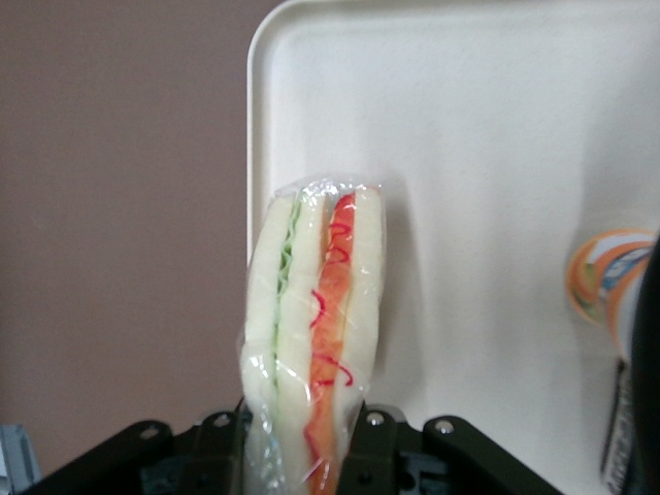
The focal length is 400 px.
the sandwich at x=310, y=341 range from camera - 0.126 meters.
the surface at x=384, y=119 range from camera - 0.213 meters.
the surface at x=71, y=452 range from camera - 0.314 meters.
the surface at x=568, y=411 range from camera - 0.213 meters.
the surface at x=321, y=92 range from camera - 0.219 meters.
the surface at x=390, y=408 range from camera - 0.114 meters.
